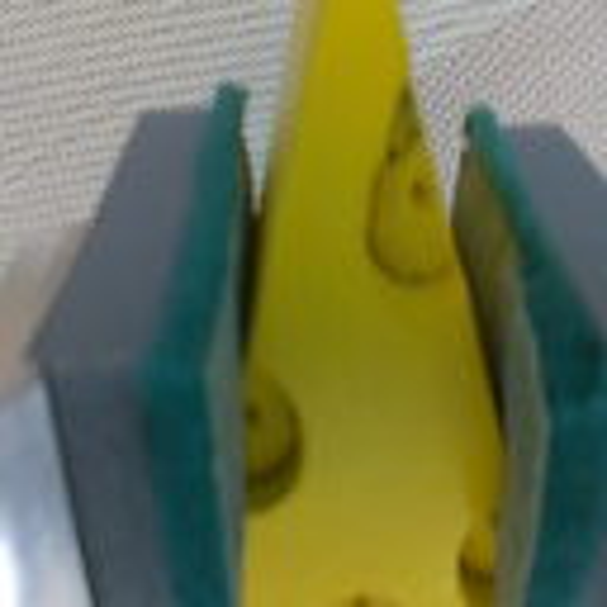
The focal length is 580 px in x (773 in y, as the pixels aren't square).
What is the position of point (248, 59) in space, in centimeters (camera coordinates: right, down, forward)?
(-1.3, -4.5, 13.8)

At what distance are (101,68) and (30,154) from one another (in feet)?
0.078

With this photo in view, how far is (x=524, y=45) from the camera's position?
5.64 inches

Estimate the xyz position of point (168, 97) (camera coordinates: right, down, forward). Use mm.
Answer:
(-32, -38, 139)

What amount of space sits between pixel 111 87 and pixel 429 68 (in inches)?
3.02

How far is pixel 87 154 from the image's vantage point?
142mm

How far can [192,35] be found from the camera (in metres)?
0.135

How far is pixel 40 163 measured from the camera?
0.464 feet

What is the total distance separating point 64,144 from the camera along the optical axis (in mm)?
141

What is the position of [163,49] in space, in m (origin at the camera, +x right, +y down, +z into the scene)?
(-0.032, -0.045, 0.135)

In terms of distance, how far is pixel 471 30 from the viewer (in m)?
0.142

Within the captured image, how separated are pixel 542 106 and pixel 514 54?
0.013 m

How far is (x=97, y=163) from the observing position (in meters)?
0.143

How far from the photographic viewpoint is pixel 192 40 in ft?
0.443

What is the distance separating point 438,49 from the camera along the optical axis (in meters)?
0.142

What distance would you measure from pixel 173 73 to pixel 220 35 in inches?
0.52

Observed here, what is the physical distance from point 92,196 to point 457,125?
0.093 m
